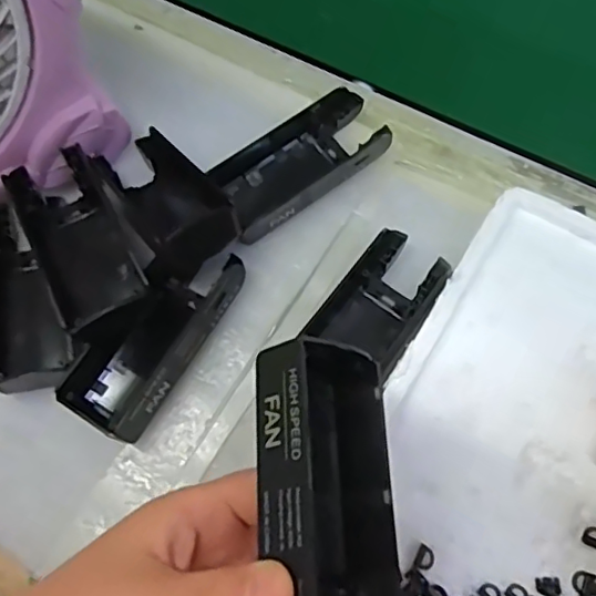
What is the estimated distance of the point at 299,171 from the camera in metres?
0.38

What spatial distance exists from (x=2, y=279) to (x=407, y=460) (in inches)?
9.31

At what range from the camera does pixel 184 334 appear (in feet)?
1.06

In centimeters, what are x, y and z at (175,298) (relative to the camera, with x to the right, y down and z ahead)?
(-6.9, 0.0, 35.9)

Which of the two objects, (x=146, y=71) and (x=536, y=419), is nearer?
(x=536, y=419)

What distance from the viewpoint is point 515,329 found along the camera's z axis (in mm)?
316

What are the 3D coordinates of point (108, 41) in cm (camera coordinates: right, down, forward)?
(-12.6, -17.1, 41.4)

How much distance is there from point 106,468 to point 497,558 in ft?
0.65

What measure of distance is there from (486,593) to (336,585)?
9.4 centimetres

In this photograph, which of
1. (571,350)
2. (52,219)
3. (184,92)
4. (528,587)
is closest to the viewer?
(528,587)

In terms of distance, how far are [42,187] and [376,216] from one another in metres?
0.19

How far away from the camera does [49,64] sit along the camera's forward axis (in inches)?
13.01

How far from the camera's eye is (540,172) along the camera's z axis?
1.208 ft

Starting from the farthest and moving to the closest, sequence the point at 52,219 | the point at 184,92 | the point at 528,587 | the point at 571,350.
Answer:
the point at 184,92 > the point at 52,219 > the point at 571,350 > the point at 528,587

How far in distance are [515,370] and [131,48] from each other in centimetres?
31.8

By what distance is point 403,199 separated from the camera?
1.205 ft

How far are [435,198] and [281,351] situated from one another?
0.19 m

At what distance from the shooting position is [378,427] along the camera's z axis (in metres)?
0.23

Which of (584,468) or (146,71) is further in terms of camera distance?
(146,71)

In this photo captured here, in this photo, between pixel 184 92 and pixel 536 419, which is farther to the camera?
pixel 184 92

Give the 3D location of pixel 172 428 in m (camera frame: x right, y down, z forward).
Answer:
(-0.065, 0.067, 0.335)

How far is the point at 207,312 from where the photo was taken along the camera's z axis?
12.94 inches

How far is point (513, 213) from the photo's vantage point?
1.076 ft
